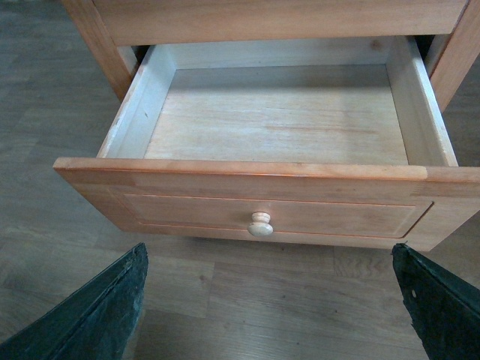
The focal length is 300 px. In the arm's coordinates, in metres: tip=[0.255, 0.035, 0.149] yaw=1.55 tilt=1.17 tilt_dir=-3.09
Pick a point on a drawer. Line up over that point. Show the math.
Drawer: at (255, 171)
Going straight down, the gripper lands: below the image
Offset right in the image ≈ -0.010 m
Offset up in the image ≈ 0.108 m
Image right, in the arm's axes = (cos(yaw), sin(yaw)) = (cos(1.55), sin(1.55)) = (0.021, 1.000)
Image up, in the arm's axes = (-sin(yaw), cos(yaw)) = (-1.000, 0.021)
Move = offset right * image right + offset up * image up = -0.010 * (0.021, 1.000) + 0.108 * (-1.000, 0.021) = (-0.108, -0.008) m
Target = tip + move = (0.255, 0.035) + (-0.108, -0.008) = (0.147, 0.027) m
Length of the move = sqrt((-0.108)^2 + (-0.008)^2) = 0.108 m
Already lined up (within 0.02 m)? 0.108 >= 0.02, so no
